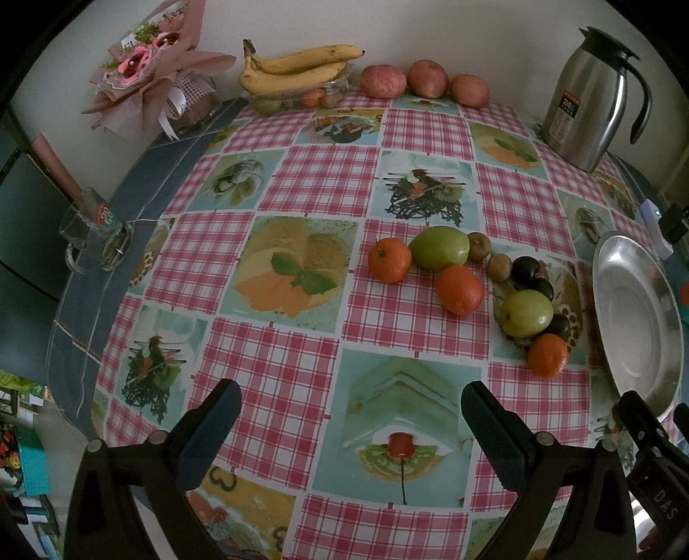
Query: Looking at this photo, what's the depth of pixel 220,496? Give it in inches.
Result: 6.3 in.
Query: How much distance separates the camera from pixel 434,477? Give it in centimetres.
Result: 15.7 cm.
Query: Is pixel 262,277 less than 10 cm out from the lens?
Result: No.
